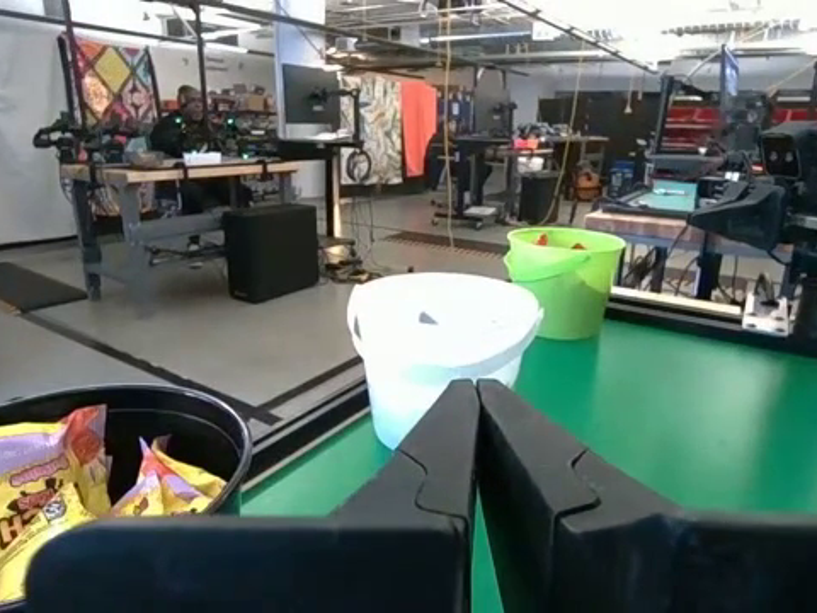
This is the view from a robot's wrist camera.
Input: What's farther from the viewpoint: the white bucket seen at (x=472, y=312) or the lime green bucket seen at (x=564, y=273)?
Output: The lime green bucket.
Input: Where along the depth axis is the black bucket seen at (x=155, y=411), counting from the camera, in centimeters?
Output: 28.0 centimeters.
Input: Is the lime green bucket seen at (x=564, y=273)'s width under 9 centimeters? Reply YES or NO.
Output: NO.
